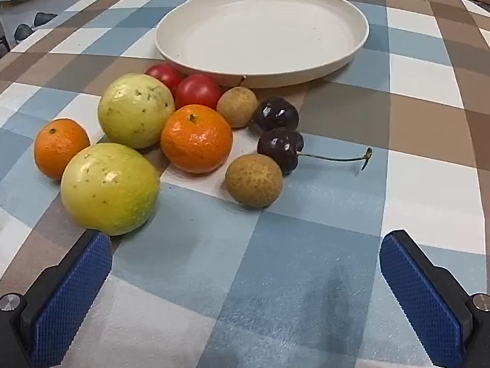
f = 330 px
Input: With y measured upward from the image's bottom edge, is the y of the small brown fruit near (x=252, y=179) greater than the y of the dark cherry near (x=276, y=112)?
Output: no
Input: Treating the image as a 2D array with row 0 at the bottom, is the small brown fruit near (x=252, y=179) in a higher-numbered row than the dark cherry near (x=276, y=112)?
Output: no
